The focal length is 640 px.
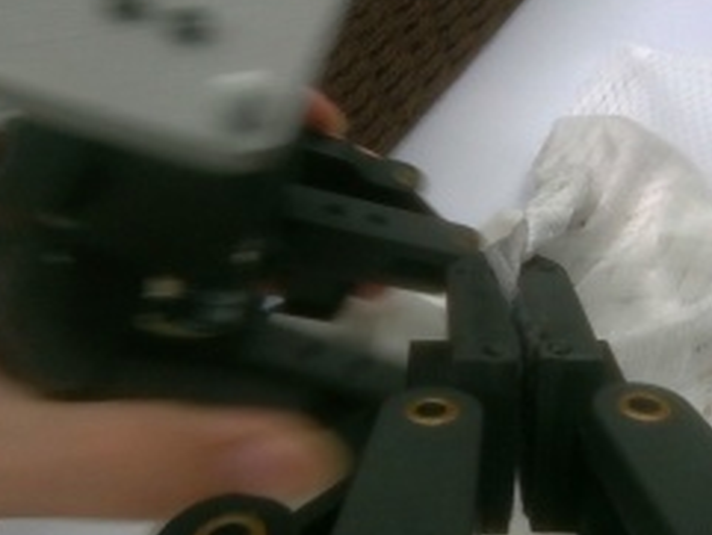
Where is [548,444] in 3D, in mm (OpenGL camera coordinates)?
(30, -28, -97)

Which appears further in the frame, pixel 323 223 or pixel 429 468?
pixel 323 223

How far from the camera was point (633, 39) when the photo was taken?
1.140 ft

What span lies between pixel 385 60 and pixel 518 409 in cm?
26.9

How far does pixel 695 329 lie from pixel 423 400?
16.4 cm

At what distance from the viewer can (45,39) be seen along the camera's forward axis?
57 millimetres

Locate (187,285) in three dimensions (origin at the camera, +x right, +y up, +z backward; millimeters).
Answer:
(-22, -2, -88)

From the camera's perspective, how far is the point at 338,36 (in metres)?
0.31

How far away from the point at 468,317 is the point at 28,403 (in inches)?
2.57

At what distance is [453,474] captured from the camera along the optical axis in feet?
0.25

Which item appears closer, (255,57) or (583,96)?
(255,57)

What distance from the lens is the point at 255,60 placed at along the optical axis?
0.205ft

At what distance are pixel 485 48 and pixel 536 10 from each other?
0.04m

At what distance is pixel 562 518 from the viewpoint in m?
0.10

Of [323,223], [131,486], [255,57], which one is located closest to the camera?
[255,57]

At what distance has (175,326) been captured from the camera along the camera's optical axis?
91 millimetres

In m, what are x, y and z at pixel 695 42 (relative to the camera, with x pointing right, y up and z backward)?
(0.187, 0.124, -0.330)

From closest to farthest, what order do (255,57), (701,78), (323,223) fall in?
(255,57) < (323,223) < (701,78)

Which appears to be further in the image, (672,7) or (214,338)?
(672,7)

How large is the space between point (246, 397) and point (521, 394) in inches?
1.65

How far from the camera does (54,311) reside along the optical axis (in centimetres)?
8.5

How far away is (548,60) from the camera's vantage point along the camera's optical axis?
0.36 metres

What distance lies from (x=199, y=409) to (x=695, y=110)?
306 mm
